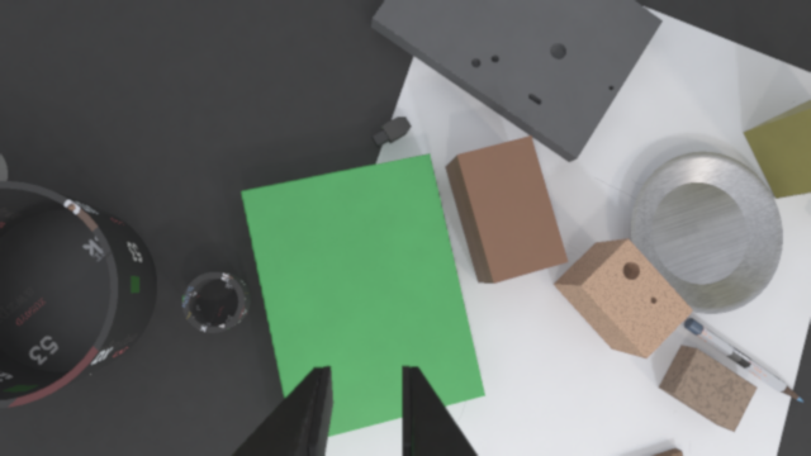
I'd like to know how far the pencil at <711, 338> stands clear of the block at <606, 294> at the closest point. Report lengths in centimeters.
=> around 2.9 cm
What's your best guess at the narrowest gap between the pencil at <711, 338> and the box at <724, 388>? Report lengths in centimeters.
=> around 1.1 cm
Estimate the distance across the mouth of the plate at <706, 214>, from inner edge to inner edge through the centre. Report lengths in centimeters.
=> around 12.9 cm
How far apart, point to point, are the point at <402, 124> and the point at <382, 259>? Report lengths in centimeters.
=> around 10.9 cm
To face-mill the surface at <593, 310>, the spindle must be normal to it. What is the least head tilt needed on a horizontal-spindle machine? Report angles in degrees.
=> around 1 degree
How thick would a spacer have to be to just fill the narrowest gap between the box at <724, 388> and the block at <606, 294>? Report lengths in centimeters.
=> around 3.8 cm
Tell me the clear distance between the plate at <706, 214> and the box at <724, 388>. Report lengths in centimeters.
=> around 2.8 cm
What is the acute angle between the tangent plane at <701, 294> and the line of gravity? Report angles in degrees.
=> around 64 degrees
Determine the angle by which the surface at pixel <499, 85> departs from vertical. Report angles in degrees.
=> around 90 degrees
